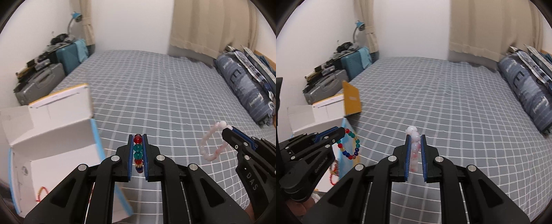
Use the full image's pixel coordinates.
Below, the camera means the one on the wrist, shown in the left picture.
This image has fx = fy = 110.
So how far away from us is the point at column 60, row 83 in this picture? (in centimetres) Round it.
62 centimetres from the camera.
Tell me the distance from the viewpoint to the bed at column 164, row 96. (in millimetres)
I'd say 548 millimetres.
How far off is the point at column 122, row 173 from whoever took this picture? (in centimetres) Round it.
It's 6 centimetres away.
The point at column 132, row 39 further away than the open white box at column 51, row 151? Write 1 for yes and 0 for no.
1
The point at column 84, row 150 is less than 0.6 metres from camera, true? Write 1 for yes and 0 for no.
1
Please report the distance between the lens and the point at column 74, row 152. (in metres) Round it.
It's roughly 0.28 metres from the lens.
